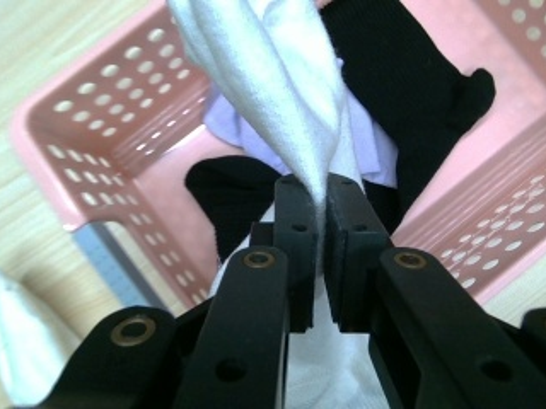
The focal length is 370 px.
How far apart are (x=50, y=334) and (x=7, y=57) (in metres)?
0.197

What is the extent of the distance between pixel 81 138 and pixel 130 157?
0.039 meters

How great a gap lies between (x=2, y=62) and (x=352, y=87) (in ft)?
0.812

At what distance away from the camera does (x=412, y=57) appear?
0.244 metres

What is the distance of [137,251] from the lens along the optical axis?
7.84 inches

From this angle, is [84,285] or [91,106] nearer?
[91,106]

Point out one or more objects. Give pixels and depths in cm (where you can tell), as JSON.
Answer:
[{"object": "black cloth", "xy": [413, 77], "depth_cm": 24.1}, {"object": "basket", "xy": [98, 145], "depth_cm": 24.3}, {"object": "white cloth", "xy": [285, 77]}]

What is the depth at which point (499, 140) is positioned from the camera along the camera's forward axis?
25.0 centimetres

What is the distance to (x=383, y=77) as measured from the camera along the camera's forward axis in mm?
241

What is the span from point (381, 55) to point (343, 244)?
20.2cm

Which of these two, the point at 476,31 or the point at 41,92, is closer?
the point at 41,92

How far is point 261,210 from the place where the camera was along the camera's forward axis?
9.25 inches

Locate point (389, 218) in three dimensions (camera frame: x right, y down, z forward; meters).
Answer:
(0.077, 0.010, 0.240)

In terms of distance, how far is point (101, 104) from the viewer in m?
0.215

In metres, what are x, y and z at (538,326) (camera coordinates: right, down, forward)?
(0.044, 0.020, 0.059)

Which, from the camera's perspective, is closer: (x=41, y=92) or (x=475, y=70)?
(x=41, y=92)

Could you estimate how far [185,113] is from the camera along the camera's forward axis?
0.852ft

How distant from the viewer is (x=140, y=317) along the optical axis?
0.064m
